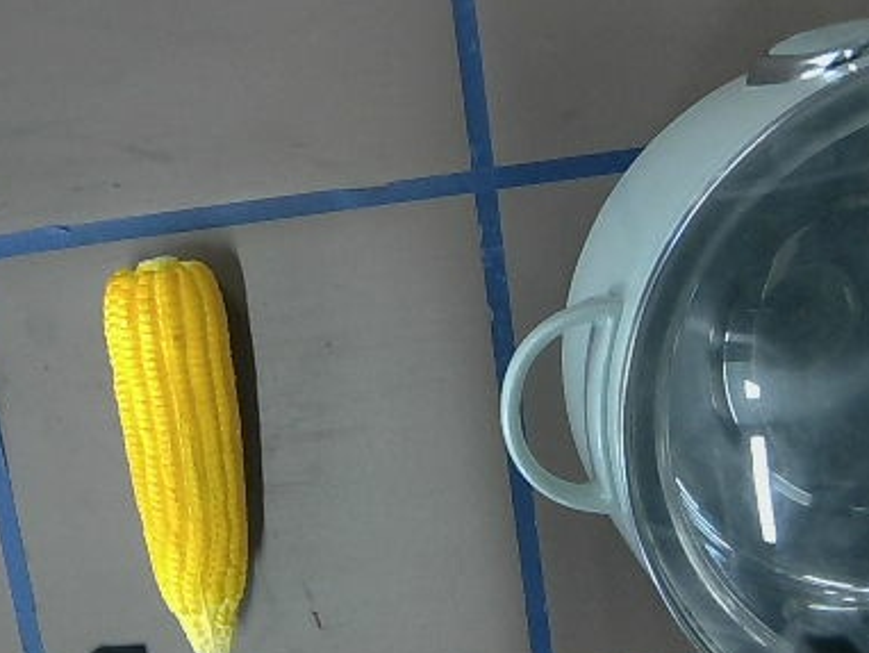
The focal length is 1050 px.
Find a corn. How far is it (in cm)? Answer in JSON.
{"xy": [164, 319], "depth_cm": 43.2}
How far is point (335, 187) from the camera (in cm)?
46.6
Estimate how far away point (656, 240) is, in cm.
33.6
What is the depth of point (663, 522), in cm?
34.5
